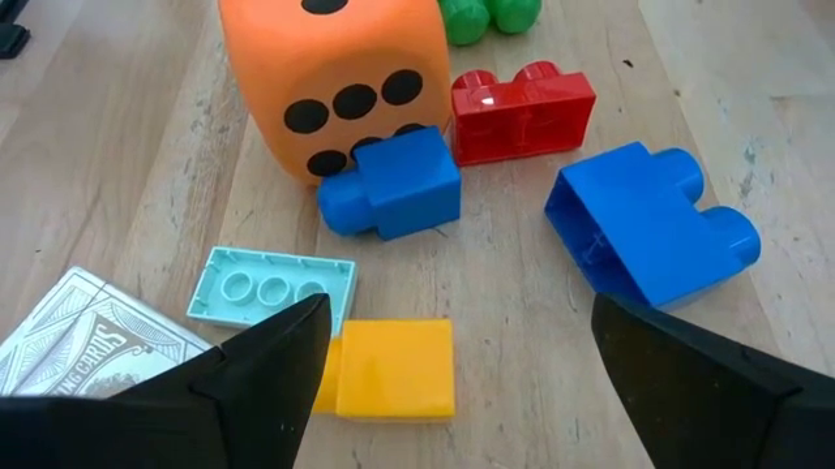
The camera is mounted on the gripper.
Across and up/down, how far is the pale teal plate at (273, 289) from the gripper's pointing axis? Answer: 7.2 cm left / 2.7 cm down
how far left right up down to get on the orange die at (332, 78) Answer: 4.2 cm left / 5.6 cm up
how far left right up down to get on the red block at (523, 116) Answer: 3.6 cm right / 4.0 cm up
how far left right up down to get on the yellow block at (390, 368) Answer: 2.0 cm left / 3.3 cm down
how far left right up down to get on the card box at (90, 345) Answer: 13.6 cm left / 3.9 cm down
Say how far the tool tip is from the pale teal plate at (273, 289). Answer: 9.8 cm
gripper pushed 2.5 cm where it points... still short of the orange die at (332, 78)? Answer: yes
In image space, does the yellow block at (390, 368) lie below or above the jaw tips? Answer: below
